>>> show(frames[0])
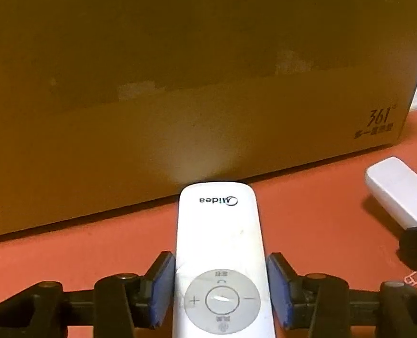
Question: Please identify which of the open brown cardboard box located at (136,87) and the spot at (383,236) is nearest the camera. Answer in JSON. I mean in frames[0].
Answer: {"answer": "open brown cardboard box located at (136,87)"}

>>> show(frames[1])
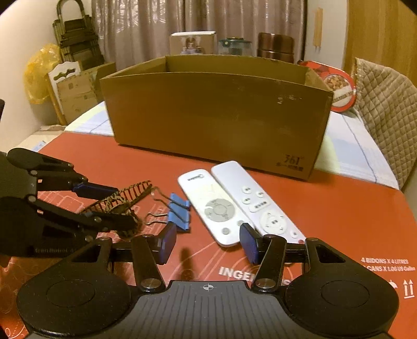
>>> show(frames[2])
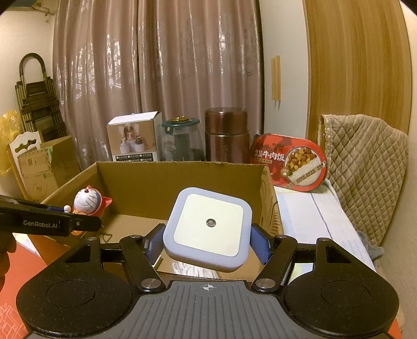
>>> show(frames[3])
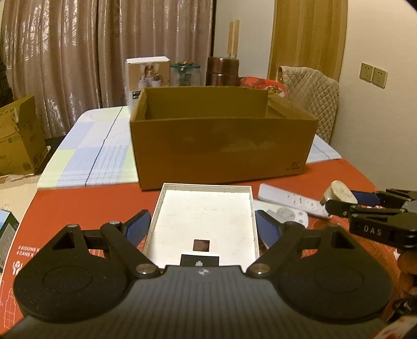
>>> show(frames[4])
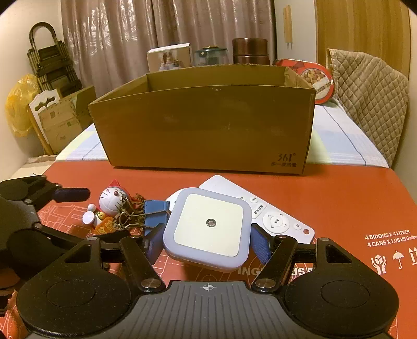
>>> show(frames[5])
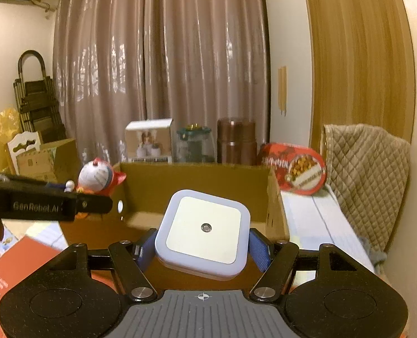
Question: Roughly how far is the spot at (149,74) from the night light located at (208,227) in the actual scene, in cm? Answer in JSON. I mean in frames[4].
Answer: {"answer_cm": 42.7}

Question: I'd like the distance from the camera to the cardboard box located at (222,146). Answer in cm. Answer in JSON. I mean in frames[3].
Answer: {"answer_cm": 30.6}

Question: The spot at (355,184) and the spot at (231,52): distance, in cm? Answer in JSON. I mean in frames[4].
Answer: {"answer_cm": 133.8}

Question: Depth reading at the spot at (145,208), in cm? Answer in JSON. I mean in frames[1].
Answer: {"answer_cm": 22.5}

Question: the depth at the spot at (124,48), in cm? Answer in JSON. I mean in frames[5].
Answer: {"answer_cm": 132.1}

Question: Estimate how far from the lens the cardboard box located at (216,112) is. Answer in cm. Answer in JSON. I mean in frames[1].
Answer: {"answer_cm": 22.9}

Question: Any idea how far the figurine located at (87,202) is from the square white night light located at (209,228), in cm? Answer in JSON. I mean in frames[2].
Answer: {"answer_cm": 16.9}

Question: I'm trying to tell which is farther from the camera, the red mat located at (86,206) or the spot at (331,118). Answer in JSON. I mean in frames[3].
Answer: {"answer": "spot at (331,118)"}

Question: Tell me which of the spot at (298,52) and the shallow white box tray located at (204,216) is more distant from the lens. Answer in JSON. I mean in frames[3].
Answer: {"answer": "spot at (298,52)"}

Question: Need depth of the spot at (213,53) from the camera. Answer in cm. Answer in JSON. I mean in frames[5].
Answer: {"answer_cm": 129.6}

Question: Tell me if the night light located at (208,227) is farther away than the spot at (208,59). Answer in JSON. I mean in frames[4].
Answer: {"answer": false}

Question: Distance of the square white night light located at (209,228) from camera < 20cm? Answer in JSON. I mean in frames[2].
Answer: {"answer": true}

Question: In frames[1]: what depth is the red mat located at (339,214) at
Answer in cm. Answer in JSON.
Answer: {"answer_cm": 20.6}

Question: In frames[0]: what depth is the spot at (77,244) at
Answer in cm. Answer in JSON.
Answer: {"answer_cm": 18.1}

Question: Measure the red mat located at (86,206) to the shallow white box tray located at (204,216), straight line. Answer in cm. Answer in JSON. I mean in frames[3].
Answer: {"answer_cm": 24.4}

